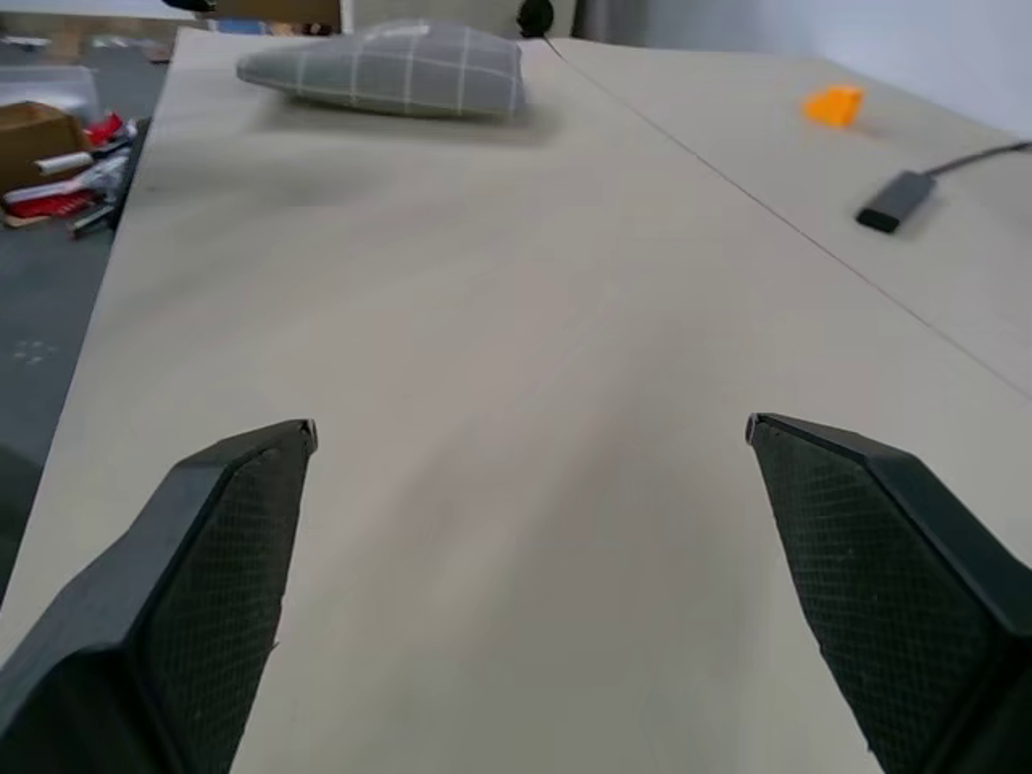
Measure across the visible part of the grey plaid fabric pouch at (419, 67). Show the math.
Actual size ≈ 20.5 cm
Edges: (237, 67), (520, 67)
Size in the image = 520 − 237 = 283 px
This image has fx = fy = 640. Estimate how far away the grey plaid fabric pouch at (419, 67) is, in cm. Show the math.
Depth = focal length × actual size ÷ size in the image = 640 × 20.5 ÷ 283 = 46.4 cm
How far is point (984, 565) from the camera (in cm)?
6.1
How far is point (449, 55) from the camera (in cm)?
45.3
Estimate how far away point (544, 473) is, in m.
0.210
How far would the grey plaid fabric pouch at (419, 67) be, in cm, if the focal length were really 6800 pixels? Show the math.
Depth = focal length × actual size ÷ size in the image = 6800 × 20.5 ÷ 283 = 492.6 cm
